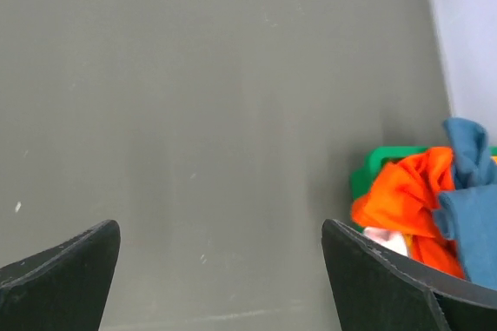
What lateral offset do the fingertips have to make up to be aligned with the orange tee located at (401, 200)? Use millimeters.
169 millimeters right.

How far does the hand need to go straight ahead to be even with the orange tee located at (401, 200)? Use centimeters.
11.1 centimeters.

